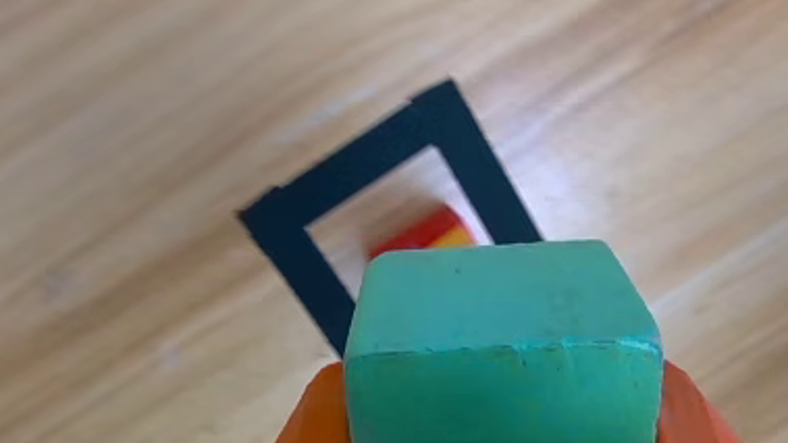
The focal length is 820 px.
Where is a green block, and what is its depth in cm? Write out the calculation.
Location: (502, 365)
Endpoints: (349, 423), (657, 412)
Size in pixels = sqrt((657 - 349)**2 + (423 - 412)**2) = 308 px
True size ~ 4.1 cm
Depth = focal length * true size / size in pixels = 820 * 4.1 / 308 = 10.9 cm
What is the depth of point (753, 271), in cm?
36.7
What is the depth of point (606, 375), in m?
0.105
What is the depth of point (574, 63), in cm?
33.1
